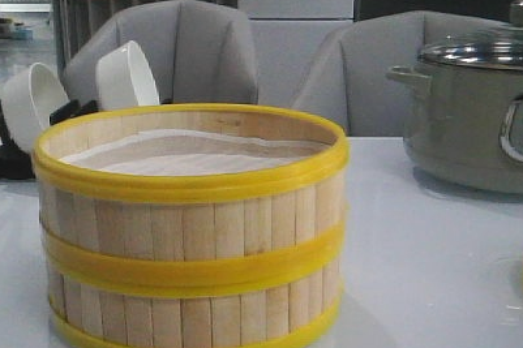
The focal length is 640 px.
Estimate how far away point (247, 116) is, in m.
0.546
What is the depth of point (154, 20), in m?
1.589
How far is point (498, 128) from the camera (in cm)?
65.0
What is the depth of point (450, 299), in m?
0.498
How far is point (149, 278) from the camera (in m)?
0.378
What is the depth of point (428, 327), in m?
0.458
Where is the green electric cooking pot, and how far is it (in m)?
(509, 130), 0.642 m
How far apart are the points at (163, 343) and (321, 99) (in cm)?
74.6
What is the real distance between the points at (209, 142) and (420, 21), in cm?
73.3
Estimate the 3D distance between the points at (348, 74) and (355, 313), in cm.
70.9
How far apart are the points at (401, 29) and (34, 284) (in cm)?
85.2
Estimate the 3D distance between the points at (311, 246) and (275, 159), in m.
0.151
